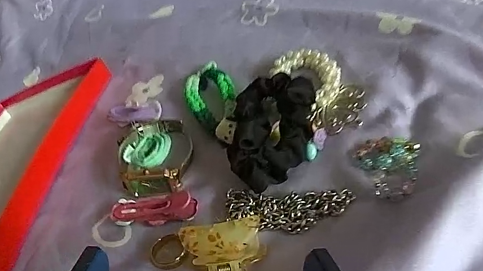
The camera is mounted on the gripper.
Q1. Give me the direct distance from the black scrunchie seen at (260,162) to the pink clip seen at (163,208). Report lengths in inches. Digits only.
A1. 2.7

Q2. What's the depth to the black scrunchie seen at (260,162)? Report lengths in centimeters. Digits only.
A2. 20.4

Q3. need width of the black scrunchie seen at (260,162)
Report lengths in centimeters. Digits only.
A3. 4.6

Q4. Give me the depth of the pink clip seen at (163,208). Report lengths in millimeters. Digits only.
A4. 219

